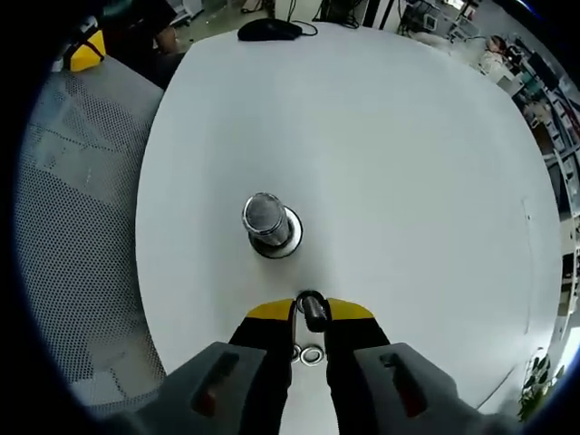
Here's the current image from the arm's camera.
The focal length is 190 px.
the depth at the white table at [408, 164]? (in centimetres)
The depth is 16.2cm.

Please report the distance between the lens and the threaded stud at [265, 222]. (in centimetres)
Close to 7.5cm.

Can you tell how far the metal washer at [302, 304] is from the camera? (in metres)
Approximately 0.128m.

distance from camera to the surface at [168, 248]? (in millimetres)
About 135mm from the camera.

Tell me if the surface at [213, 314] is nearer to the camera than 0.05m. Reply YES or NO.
NO

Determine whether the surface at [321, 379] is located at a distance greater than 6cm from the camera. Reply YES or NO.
YES

